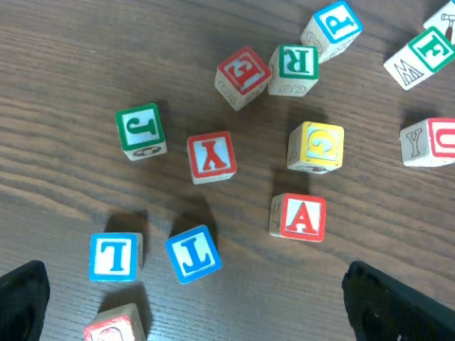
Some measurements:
Cam-frame gripper up/down to face the block at <243, 77>	Up
left or right from the gripper to the block at <243, 77>	Right
